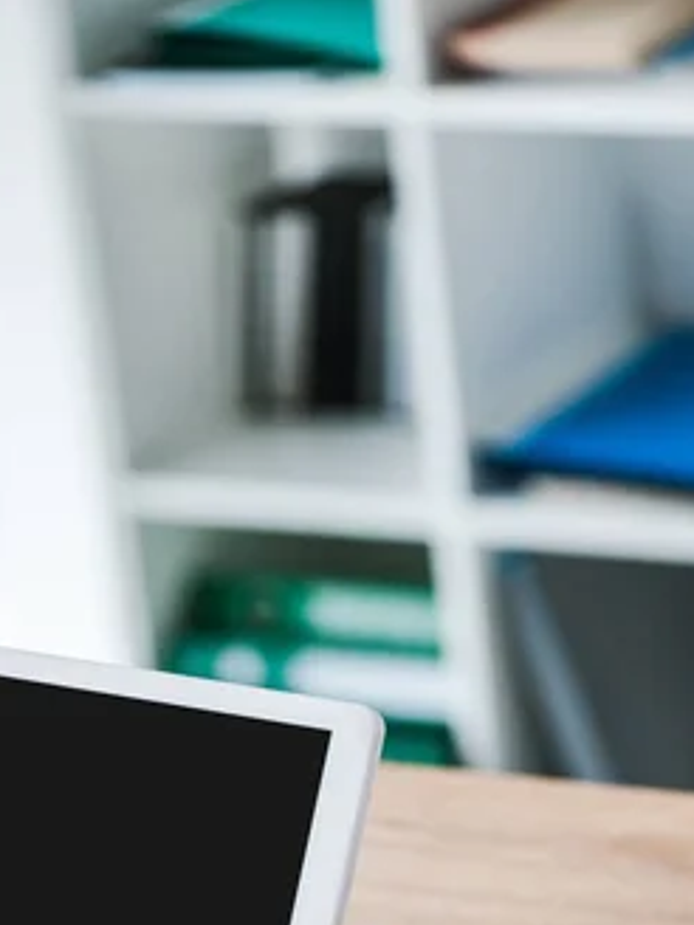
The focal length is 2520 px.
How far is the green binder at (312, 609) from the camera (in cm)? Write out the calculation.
Edges: (187, 598), (436, 621)
Real size ≈ 27.9 cm
Apparent size = √((436 − 187)² + (621 − 598)²) = 250 px
Distance = focal length × real size / apparent size = 2520 × 27.9 / 250 = 281.2 cm
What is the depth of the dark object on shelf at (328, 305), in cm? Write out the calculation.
Edges: (318, 177), (318, 412)
Real size ≈ 26.3 cm
Apparent size = 412 − 177 = 235 px
Distance = focal length × real size / apparent size = 2520 × 26.3 / 235 = 282.0 cm
